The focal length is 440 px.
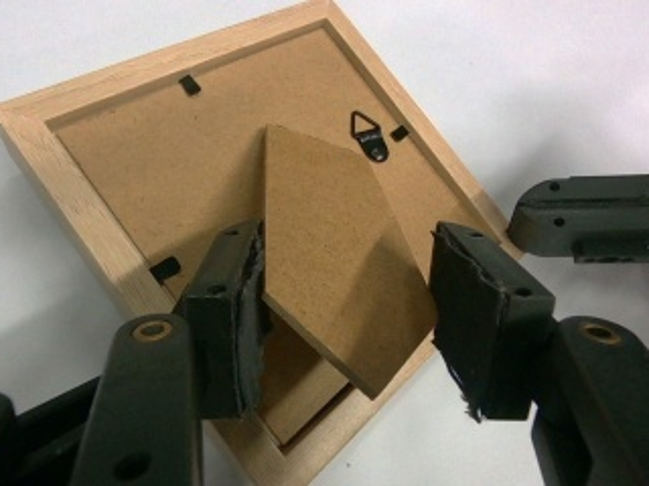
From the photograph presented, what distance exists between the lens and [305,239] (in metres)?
0.091

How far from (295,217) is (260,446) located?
55mm

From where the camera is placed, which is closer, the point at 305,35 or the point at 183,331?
the point at 183,331

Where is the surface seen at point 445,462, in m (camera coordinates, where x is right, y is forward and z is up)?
(0.041, 0.153, -0.076)

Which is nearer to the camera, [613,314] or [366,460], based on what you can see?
[366,460]

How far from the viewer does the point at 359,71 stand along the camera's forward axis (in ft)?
0.524

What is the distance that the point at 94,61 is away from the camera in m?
0.151

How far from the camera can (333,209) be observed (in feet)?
0.336

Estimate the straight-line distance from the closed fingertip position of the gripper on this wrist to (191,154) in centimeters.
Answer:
5.6

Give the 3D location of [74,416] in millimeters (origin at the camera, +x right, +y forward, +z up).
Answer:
(-37, 63, -26)

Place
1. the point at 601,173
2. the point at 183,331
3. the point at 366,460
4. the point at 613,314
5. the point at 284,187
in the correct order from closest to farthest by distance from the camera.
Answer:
the point at 183,331, the point at 284,187, the point at 366,460, the point at 613,314, the point at 601,173

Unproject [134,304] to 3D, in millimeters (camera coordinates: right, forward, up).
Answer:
(-45, 103, -15)

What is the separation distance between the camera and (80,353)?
4.77 inches

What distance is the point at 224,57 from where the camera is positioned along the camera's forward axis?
0.450 feet

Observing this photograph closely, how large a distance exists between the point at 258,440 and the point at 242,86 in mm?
104

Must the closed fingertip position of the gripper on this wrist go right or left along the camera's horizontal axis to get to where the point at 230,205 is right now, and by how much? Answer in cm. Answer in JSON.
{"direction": "left", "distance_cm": 3.2}

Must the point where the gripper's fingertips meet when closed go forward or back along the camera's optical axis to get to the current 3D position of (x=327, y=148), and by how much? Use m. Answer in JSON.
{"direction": "forward", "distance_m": 0.020}

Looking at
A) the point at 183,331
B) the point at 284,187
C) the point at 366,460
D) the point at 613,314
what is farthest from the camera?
the point at 613,314

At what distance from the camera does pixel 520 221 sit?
5.64 inches

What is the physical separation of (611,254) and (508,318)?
0.091 m

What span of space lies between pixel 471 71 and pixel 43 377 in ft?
0.750

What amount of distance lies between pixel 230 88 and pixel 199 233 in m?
0.050

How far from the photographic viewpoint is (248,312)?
7.6 centimetres

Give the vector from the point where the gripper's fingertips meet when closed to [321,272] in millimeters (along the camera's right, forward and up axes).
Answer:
(-6, -29, 2)

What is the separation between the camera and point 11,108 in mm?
106

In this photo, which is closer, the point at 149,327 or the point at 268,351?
the point at 149,327

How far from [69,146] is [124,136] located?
1.4 centimetres
